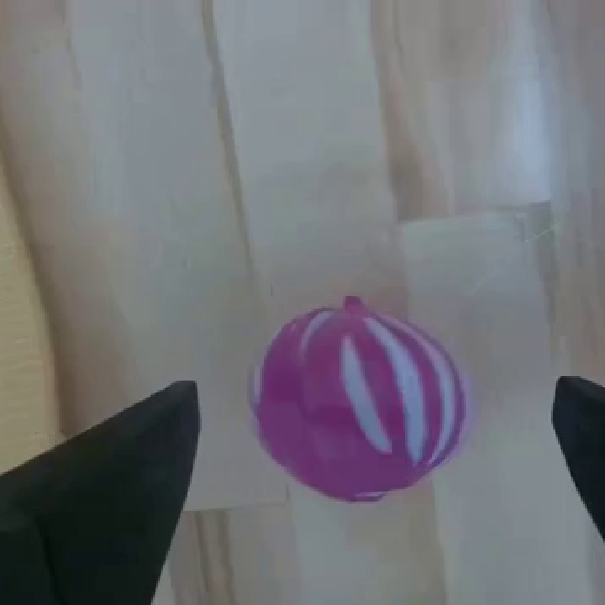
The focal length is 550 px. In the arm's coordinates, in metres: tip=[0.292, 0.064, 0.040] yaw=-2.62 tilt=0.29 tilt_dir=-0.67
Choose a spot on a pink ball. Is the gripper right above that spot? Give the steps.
Pink ball: at (360, 397)
Spot straight below the gripper: (380, 391)
Offset right in the image ≈ -0.004 m
Offset up in the image ≈ -0.001 m
Image right, in the arm's axes = (cos(yaw), sin(yaw)) = (cos(-2.62), sin(-2.62)) = (-0.867, -0.498)
Image up, in the arm's axes = (-sin(yaw), cos(yaw)) = (0.498, -0.867)
Move = offset right × image right + offset up × image up = -0.004 × (-0.867, -0.498) + (-0.001) × (0.498, -0.867) = (0.003, 0.003) m
Goal = tip + move = (0.292, 0.064) + (0.003, 0.003) = (0.295, 0.067) m
Length of the move = √(0.003² + 0.003²) = 0.004 m
Lined up (within 0.02 m)? 0.004 < 0.02, so yes
